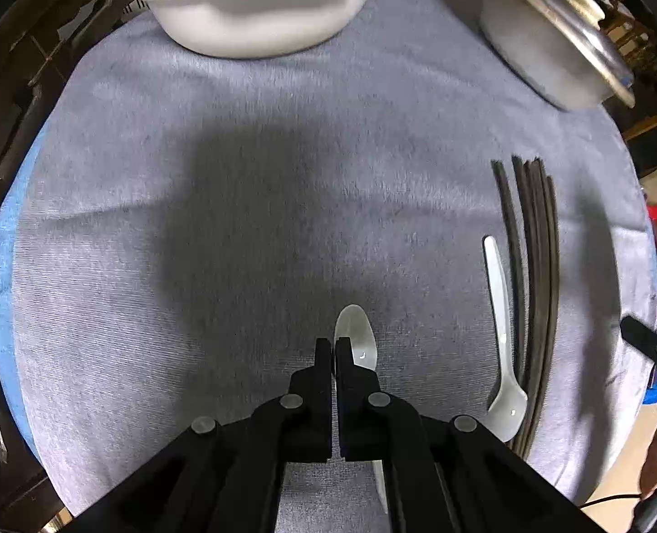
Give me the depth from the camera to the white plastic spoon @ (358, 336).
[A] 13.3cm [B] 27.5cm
[A] 13.3cm
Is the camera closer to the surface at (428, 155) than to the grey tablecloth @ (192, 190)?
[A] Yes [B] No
[B] No
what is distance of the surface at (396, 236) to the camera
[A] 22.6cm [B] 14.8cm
[B] 14.8cm
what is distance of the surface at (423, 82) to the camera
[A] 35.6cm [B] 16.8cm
[B] 16.8cm
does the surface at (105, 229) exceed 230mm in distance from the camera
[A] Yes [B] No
[B] No
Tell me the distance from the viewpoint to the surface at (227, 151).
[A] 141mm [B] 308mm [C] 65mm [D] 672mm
[A] 141mm
